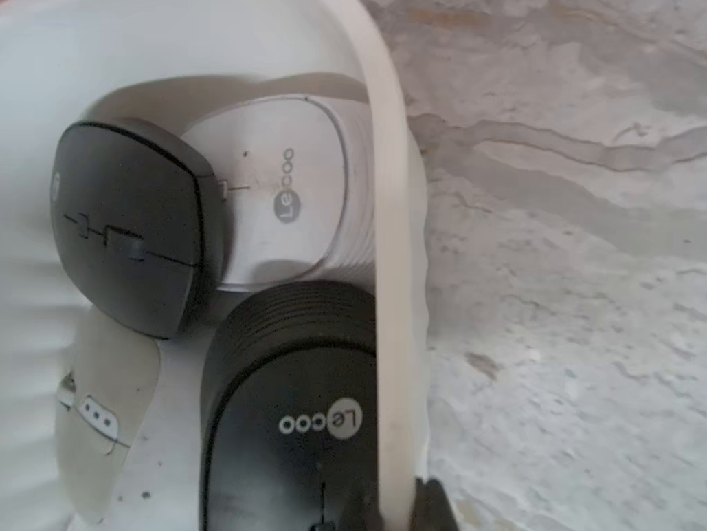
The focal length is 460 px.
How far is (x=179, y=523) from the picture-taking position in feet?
0.532

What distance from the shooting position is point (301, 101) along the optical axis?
0.140 meters

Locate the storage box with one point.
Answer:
[385,184]

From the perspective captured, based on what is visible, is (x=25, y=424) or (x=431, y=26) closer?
(x=431, y=26)

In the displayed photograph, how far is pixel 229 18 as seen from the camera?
0.434 ft

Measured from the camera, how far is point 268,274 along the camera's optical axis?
140 mm

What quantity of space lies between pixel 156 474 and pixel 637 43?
197 millimetres

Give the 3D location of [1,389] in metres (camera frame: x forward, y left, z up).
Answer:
(0.193, 0.133, -0.043)

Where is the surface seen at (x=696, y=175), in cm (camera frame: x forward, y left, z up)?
(12.0, -9.6, 2.4)

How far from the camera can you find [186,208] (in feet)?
0.460

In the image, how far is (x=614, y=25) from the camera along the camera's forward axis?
0.129 meters

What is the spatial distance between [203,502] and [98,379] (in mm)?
88

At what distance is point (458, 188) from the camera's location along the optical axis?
148 millimetres

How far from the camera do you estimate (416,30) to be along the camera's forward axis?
154mm

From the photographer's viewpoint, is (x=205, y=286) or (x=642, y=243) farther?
(x=205, y=286)

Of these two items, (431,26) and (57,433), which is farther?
(57,433)

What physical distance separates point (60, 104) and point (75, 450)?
12.1 cm

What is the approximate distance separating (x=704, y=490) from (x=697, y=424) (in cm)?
1.6
